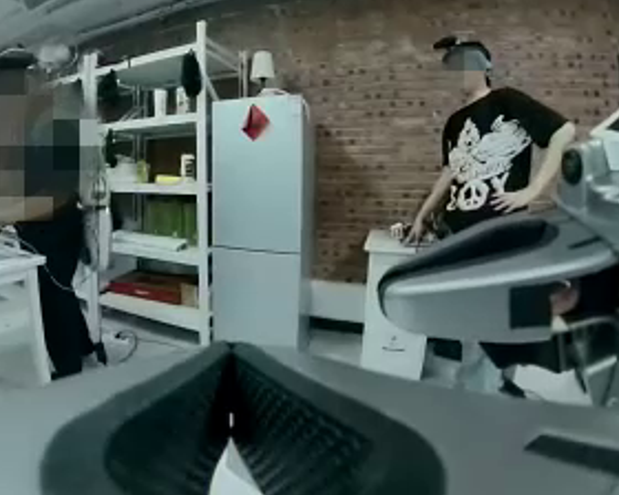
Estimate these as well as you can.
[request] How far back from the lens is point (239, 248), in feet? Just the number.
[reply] 6.1
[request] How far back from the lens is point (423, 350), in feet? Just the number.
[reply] 6.1
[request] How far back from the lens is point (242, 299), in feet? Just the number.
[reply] 6.3
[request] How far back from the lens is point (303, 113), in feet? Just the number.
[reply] 5.6
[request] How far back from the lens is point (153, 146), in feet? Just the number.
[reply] 8.0
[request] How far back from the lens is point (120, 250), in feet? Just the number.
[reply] 6.7
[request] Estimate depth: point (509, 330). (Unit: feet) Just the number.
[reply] 0.5
